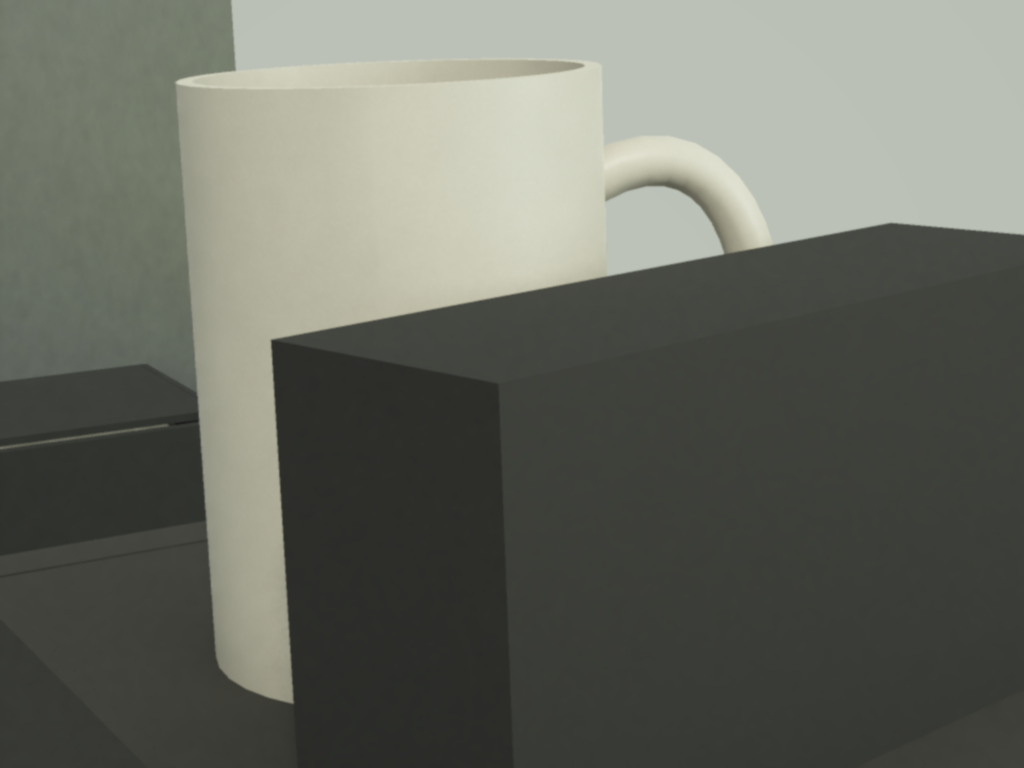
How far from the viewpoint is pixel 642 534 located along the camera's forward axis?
11.96 inches

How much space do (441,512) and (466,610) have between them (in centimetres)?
1.4

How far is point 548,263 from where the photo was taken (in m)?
0.375

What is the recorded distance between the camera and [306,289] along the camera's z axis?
0.366 m

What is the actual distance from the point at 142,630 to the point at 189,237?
0.092 meters

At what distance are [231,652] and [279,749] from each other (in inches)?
1.52

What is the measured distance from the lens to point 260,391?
37.6 centimetres

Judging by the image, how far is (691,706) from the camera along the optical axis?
0.316 m

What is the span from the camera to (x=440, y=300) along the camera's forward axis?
36.5 cm

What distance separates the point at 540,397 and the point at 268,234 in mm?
98

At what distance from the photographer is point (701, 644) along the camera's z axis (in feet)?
1.037

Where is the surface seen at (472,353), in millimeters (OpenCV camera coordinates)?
(-6, -4, 302)

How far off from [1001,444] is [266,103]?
14.3 centimetres

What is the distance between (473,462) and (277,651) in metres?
0.114

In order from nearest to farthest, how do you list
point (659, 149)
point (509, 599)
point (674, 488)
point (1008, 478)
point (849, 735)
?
point (509, 599) < point (674, 488) < point (849, 735) < point (1008, 478) < point (659, 149)

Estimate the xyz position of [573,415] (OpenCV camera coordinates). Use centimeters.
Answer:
(0.9, 0.4, 29.1)

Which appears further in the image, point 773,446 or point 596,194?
point 596,194

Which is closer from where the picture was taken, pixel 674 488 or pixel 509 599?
pixel 509 599

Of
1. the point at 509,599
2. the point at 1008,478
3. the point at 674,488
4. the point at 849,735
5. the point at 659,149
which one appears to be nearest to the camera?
the point at 509,599

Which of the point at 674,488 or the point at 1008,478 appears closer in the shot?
the point at 674,488

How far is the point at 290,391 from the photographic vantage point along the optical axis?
0.317 metres

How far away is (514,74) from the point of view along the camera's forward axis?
425mm

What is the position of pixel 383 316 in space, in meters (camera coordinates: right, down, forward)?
(-0.023, -0.012, 0.365)
